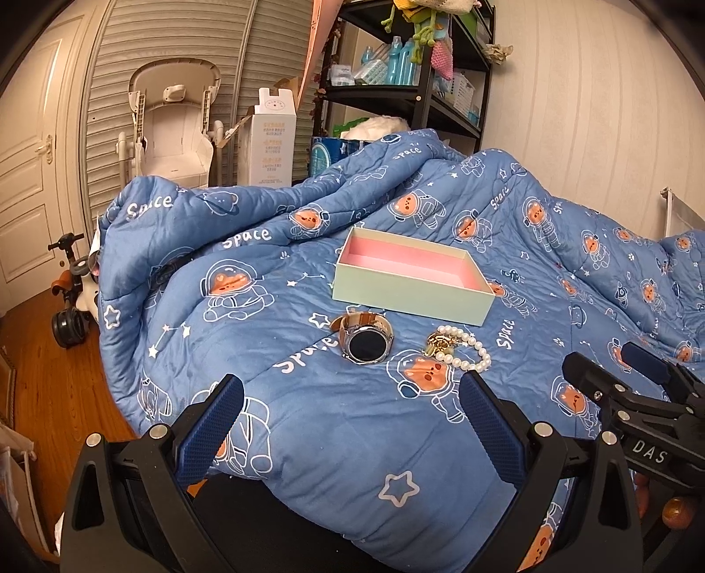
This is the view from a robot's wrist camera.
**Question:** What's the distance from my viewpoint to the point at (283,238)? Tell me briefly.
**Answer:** The depth is 406 mm.

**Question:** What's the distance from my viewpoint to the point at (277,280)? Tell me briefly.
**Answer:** 328 mm.

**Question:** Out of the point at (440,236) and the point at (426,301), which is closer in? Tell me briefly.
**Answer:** The point at (426,301).

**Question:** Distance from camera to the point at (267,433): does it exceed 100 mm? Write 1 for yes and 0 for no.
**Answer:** 1

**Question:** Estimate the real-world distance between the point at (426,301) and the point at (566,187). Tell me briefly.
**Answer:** 1385 mm or so.

